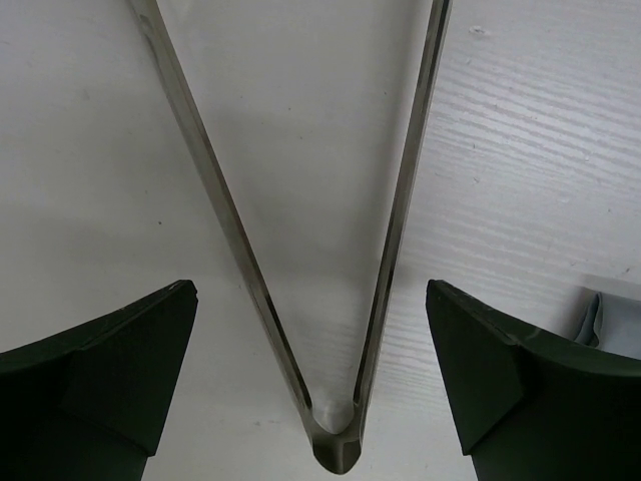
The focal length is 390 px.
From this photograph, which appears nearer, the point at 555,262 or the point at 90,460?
the point at 90,460

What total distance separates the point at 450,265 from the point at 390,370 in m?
0.055

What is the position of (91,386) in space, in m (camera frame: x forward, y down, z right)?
(0.086, 0.031, -0.052)

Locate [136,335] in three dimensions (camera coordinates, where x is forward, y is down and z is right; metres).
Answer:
(0.106, 0.024, -0.051)

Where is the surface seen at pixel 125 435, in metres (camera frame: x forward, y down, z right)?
(0.100, 0.049, -0.051)

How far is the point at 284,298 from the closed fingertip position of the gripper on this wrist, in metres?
0.026

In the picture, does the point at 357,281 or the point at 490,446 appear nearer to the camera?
the point at 490,446

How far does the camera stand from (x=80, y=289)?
0.580ft

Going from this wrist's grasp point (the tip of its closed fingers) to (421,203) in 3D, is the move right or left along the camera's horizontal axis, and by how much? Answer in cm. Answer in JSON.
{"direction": "right", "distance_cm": 4.6}

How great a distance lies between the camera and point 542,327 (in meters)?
0.169

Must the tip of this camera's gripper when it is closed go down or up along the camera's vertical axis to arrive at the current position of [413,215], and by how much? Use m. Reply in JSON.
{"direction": "up", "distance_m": 0.029}

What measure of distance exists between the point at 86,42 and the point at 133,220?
71mm

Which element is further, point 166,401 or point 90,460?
point 166,401

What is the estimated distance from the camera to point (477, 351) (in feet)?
0.333

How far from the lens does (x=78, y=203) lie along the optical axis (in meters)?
0.167

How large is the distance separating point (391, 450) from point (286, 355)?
70 mm

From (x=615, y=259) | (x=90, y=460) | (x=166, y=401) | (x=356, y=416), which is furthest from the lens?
(x=356, y=416)

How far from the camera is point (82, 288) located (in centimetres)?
17.7

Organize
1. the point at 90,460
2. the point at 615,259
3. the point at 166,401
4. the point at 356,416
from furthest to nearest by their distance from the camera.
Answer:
the point at 356,416
the point at 615,259
the point at 166,401
the point at 90,460

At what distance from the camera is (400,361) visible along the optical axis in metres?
0.177

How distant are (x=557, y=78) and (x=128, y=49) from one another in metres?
0.164

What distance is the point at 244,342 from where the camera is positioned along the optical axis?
0.179 meters

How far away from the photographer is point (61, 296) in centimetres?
17.8

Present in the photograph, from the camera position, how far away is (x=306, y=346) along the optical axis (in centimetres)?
17.8

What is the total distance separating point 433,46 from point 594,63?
0.060 m

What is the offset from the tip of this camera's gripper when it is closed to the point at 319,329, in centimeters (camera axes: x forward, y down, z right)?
(2.6, 2.1, 0.4)
